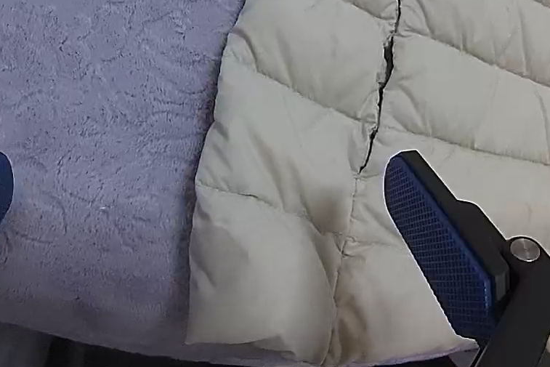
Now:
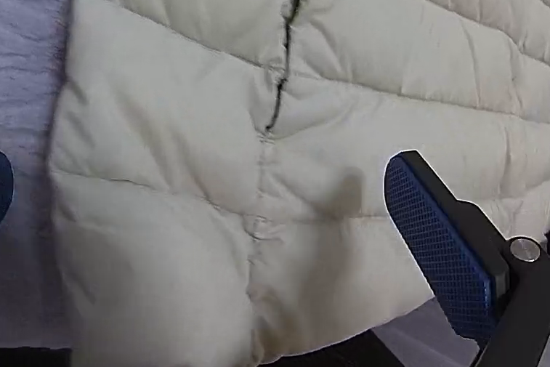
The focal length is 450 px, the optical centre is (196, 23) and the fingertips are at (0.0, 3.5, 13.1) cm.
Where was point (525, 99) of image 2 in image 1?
out of view
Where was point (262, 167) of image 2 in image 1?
[354, 198]
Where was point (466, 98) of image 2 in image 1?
[536, 155]
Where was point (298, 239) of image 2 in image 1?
[377, 258]
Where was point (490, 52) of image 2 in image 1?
out of view
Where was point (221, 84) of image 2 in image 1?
[327, 132]
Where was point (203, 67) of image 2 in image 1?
[313, 118]
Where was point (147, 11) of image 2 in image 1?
[275, 76]
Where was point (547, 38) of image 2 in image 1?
out of view
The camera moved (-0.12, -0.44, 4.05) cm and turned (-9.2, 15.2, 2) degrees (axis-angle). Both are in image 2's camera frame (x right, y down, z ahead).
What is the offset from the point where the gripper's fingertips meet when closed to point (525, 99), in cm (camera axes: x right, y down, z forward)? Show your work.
In image 1: out of view, so can't triangulate
Depth ≈ 20.6 cm
Right of the camera ≈ 19.0 cm
Down from the camera ≈ 4.4 cm
From the fingertips = (right, down, depth) - fingertips = (19.0, 4.4, 20.6) - (0.0, 3.5, 13.1) = (19.0, 0.9, 7.5) cm
Would the fingertips close on that exact spot? no
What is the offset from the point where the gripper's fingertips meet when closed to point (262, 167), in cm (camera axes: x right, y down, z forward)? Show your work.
In image 1: (354, 198)
Lens distortion: too large to triangulate
Depth ≈ 11.9 cm
Right of the camera ≈ 1.8 cm
Down from the camera ≈ 4.0 cm
From the fingertips = (right, down, depth) - fingertips = (1.8, 4.0, 11.9) - (0.0, 3.5, 13.1) = (1.8, 0.5, -1.2) cm
Would the fingertips close on that exact spot? yes
